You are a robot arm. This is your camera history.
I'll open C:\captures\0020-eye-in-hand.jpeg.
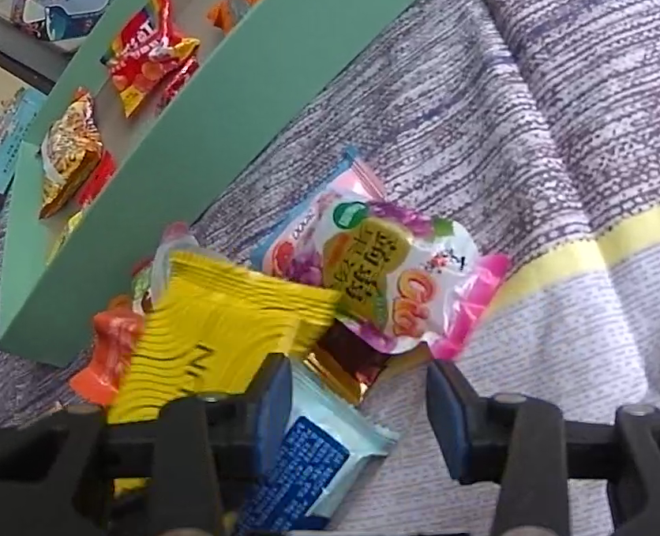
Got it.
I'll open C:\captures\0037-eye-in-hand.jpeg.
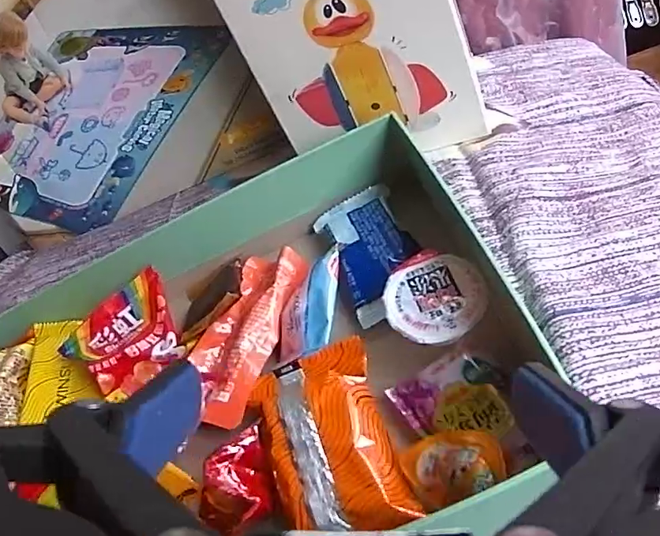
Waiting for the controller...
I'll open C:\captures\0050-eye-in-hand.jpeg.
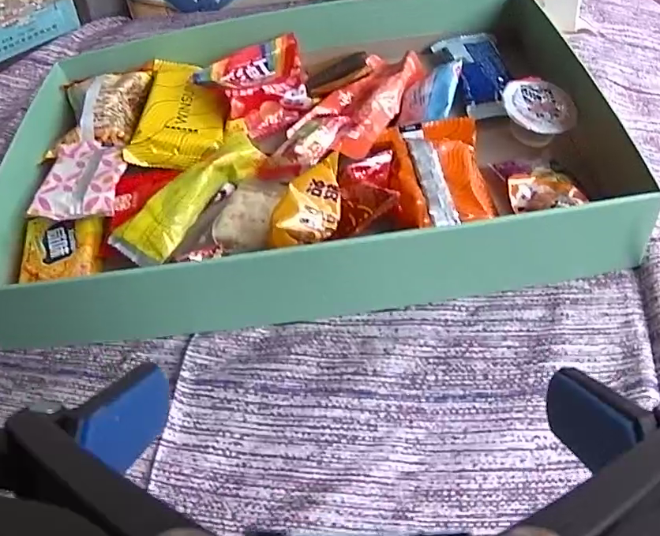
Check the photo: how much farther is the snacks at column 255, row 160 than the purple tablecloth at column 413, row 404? 8.6 centimetres
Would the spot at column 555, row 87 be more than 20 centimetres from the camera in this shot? Yes
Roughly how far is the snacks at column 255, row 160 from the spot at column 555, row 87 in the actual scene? 19.7 centimetres
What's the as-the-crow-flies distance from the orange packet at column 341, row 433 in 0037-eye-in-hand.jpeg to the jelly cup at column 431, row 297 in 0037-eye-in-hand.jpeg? 7.6 centimetres
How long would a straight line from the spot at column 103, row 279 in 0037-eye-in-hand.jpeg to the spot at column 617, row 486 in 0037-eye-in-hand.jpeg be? 36.3 centimetres
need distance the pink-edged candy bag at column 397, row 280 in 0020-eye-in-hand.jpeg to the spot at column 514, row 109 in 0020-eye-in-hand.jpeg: 7.2 centimetres
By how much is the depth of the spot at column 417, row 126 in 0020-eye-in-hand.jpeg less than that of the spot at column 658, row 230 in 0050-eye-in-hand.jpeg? 6.6 centimetres
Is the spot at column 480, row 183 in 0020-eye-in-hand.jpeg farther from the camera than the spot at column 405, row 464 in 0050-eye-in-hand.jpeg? No
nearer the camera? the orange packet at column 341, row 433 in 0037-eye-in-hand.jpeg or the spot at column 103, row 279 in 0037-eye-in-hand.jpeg The orange packet at column 341, row 433 in 0037-eye-in-hand.jpeg
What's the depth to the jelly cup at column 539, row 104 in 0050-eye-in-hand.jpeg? 33.8 centimetres
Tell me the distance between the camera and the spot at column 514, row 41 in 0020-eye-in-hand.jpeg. 20.2 centimetres
